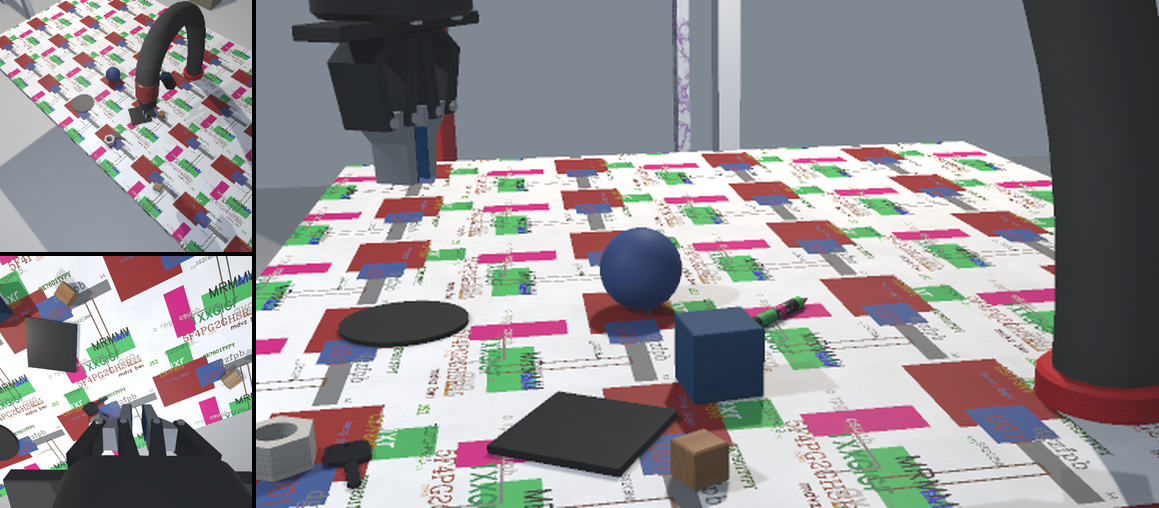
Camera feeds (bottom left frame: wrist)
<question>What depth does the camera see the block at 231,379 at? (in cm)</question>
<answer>30.6 cm</answer>
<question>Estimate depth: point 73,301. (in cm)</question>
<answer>27.0 cm</answer>
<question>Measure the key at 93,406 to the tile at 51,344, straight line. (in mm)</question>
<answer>137 mm</answer>
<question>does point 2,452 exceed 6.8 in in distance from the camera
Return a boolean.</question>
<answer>true</answer>
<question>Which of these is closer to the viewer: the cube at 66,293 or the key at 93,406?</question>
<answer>the cube</answer>
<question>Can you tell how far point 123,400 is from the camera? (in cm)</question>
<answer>33.5 cm</answer>
